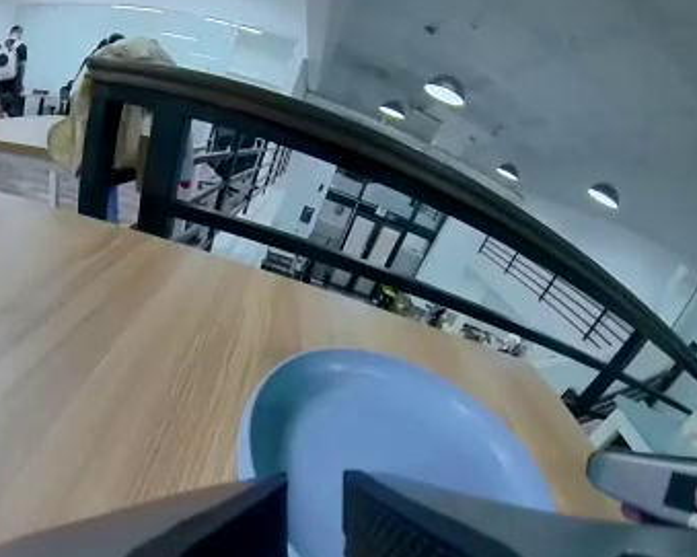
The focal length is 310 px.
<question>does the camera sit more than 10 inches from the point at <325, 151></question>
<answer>yes</answer>
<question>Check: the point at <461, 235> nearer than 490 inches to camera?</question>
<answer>yes</answer>
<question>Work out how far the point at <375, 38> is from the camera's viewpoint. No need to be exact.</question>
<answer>159 inches</answer>
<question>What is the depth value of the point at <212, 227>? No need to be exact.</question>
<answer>22 inches</answer>
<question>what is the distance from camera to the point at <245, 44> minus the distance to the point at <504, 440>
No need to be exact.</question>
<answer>141 inches</answer>
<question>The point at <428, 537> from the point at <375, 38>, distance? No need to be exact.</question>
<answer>211 inches</answer>
